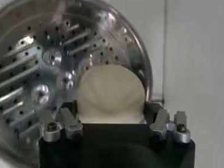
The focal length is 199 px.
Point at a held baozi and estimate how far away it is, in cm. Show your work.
Position in the image: (108, 92)
Edges: (79, 93), (144, 94)
Span in the image = √((144 - 79)² + (94 - 93)²) = 65 px
Physical span ≈ 7.6 cm
Depth = focal length × physical span / span in the image = 199 × 7.6 / 65 = 23.3 cm
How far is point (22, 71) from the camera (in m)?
0.36
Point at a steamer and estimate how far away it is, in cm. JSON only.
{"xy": [21, 76], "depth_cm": 36.2}
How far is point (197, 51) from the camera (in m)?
0.50
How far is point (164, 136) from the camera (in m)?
0.15
